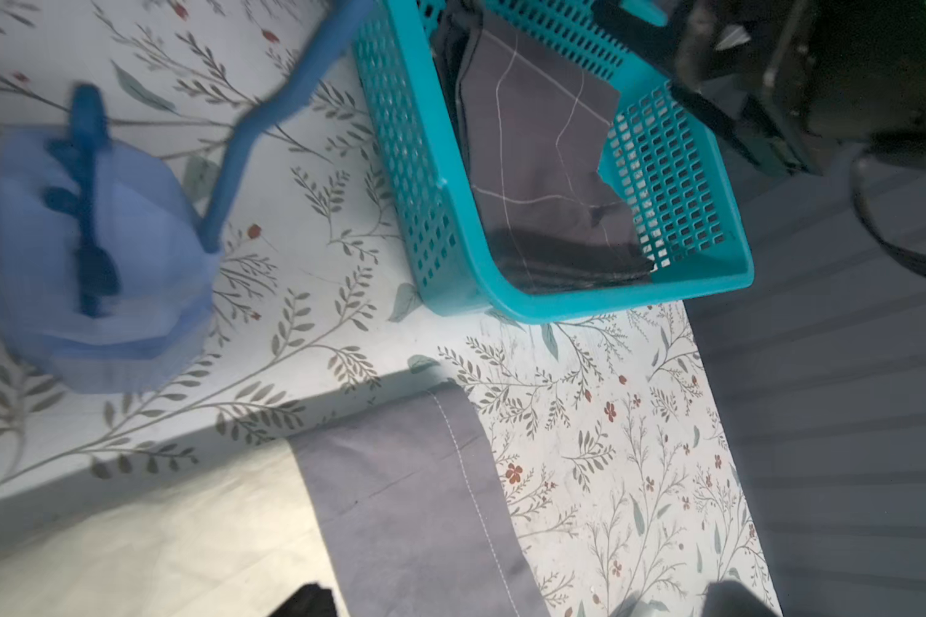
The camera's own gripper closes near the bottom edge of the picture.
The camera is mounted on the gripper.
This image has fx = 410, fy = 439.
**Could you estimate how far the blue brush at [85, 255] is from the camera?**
0.104 m

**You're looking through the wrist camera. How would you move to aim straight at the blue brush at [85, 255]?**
Left 0.109 m, then up 0.064 m

